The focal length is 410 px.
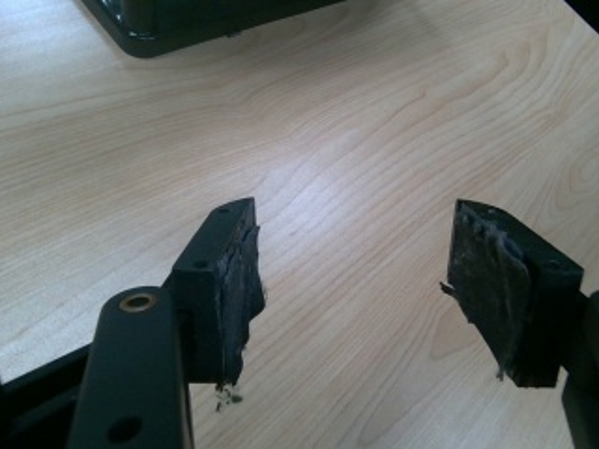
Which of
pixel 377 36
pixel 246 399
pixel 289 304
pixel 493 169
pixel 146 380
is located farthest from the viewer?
pixel 377 36

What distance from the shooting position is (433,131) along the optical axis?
11.33 inches

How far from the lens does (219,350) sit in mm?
76

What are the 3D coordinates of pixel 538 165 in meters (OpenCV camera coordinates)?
(0.188, -0.046, 0.312)

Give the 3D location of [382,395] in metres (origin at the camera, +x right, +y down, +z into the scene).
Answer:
(0.039, 0.081, 0.190)

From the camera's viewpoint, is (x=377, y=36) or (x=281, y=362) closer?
(x=281, y=362)

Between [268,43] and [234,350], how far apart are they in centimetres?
23.9

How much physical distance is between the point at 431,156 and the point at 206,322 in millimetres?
238

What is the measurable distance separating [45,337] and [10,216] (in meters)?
0.06

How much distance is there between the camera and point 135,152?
0.20m

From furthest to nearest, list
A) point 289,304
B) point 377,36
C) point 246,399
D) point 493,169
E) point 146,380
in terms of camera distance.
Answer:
point 377,36
point 493,169
point 289,304
point 246,399
point 146,380

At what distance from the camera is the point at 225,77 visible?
0.808 ft

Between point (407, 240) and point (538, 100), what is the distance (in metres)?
0.23

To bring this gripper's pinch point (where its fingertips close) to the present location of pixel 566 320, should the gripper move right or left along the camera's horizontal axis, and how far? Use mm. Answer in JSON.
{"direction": "right", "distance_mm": 34}

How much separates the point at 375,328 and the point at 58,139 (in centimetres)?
17.8

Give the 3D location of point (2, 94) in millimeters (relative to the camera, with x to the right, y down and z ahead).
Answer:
(-140, -62, 196)

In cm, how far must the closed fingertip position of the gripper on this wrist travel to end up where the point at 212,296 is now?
5.0

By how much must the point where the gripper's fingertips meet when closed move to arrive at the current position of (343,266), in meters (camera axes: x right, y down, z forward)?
(0.009, 0.020, 0.103)

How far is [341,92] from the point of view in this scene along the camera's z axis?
274 millimetres

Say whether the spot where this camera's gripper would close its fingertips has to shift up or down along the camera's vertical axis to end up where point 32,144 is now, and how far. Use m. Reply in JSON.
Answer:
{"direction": "up", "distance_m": 0.039}

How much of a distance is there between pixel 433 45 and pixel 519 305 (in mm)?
320

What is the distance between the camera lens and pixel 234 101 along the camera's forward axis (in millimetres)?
240

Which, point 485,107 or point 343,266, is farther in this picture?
point 485,107

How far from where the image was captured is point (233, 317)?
0.269ft

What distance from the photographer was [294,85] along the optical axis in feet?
0.86

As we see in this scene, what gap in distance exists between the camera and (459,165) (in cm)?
28.1

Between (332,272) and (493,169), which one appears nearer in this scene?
(332,272)
